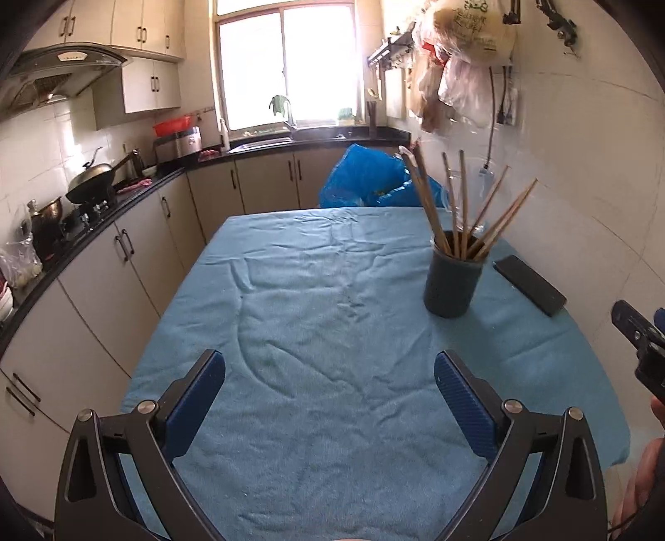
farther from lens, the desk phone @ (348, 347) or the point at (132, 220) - not in this picture
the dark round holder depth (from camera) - 297 mm
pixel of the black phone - (530, 285)
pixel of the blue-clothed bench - (316, 333)
